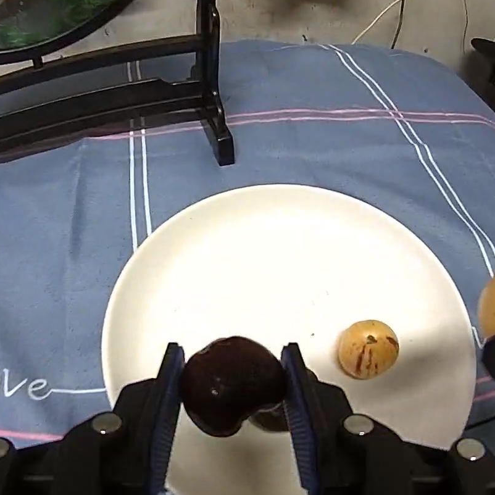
Which way would a fan aimed from the dark purple fruit seen at (232, 381) at the small tan fruit seen at (368, 347) push the air, right or left as seen by the camera?

Right.

If the arm carries something sideways from the small tan fruit seen at (368, 347) to the dark purple fruit seen at (232, 381), which direction does it move across the picture, right or left?

Left.

